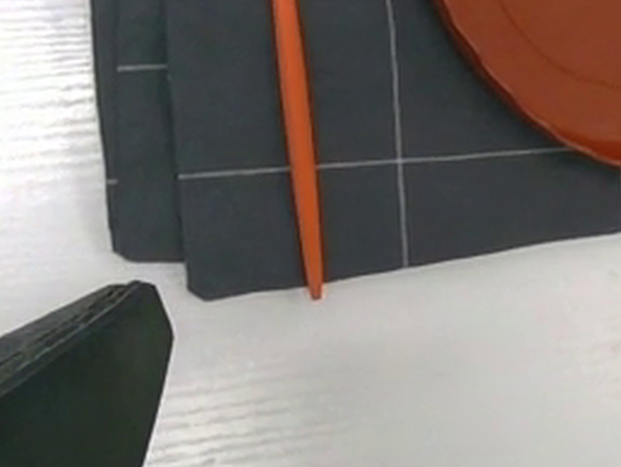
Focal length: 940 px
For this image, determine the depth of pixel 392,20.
315mm.
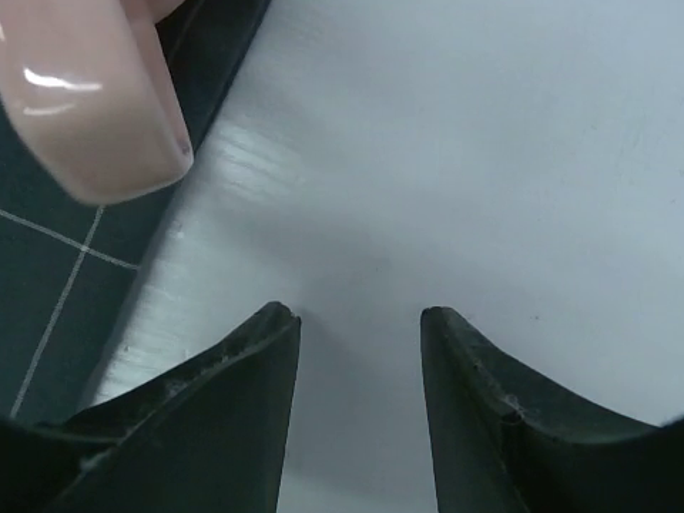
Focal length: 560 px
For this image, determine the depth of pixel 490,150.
174mm.
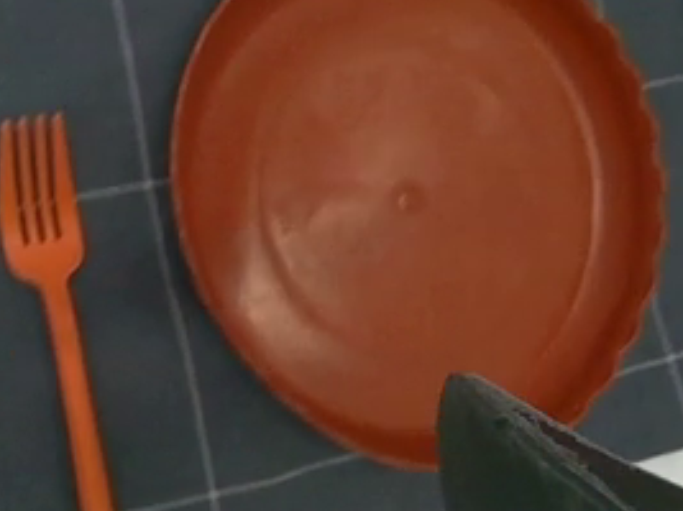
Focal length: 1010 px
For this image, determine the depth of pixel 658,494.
100mm.
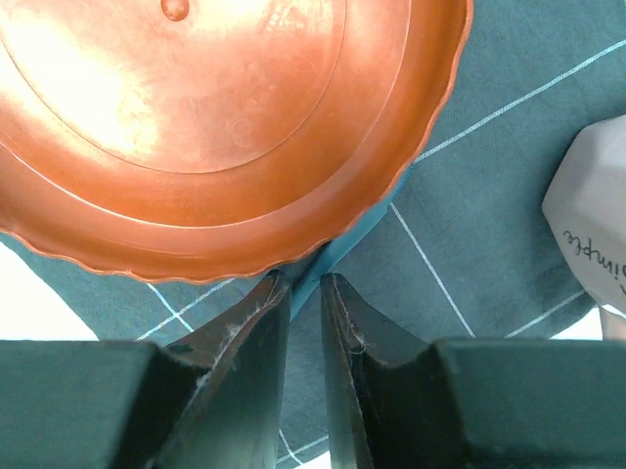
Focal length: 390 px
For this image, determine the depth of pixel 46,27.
116mm.
